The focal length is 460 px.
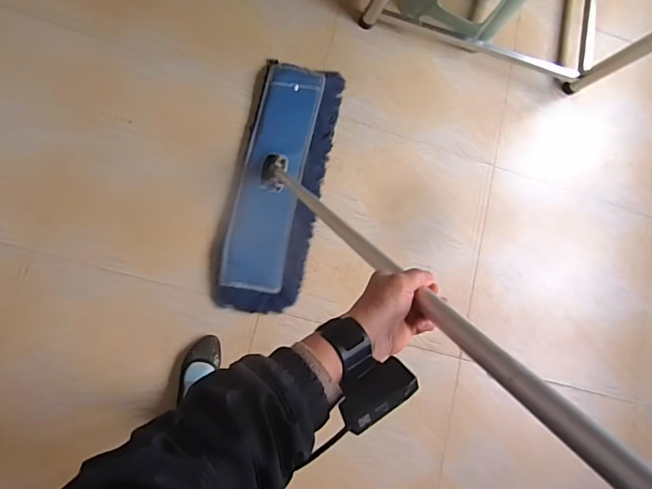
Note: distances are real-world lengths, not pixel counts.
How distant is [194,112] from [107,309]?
598 millimetres

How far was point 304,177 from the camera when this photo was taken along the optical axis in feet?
4.13

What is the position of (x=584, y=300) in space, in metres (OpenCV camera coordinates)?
(0.817, 0.172, 1.533)

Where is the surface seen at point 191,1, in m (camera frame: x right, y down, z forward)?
(-0.387, -0.698, 1.248)

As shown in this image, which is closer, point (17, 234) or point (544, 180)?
point (17, 234)

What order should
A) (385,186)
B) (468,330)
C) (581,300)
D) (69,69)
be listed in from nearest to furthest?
(468,330), (69,69), (385,186), (581,300)

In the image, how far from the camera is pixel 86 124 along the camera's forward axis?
1.18 meters

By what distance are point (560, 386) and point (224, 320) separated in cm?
108.3

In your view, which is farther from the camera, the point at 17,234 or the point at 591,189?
the point at 591,189

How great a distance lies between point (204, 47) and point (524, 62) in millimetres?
1011

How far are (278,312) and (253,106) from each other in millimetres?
583

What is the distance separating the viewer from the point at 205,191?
1293 mm

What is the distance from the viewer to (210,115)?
4.189 ft

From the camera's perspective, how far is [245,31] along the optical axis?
129.5 centimetres

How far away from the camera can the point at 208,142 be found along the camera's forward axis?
1279 mm

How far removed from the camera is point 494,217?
1430 mm

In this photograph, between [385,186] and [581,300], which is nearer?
[385,186]

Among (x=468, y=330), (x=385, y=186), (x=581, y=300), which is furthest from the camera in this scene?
(x=581, y=300)

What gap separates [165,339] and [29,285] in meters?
0.42

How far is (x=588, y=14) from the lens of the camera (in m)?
1.50

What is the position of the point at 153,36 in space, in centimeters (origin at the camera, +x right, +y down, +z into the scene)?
(-48.0, -58.0, 120.6)

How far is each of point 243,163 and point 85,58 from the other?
496 mm

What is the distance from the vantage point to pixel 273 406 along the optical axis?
35.2 centimetres
